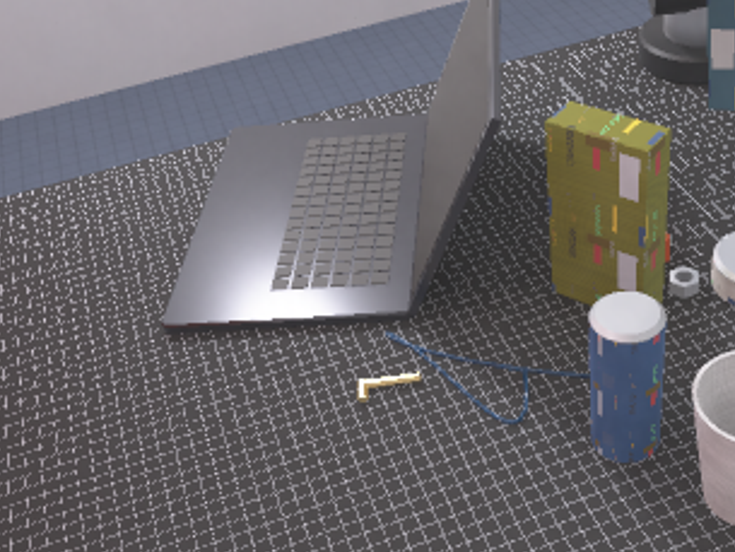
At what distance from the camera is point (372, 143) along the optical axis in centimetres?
113.2

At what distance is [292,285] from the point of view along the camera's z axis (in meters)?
0.955

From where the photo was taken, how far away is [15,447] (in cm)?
86.6

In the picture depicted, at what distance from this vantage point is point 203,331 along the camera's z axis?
93.9 cm

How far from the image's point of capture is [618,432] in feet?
2.360

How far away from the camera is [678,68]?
1.144 m

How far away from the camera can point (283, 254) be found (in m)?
0.995

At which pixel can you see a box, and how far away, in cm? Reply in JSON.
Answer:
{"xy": [606, 203], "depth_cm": 80.4}
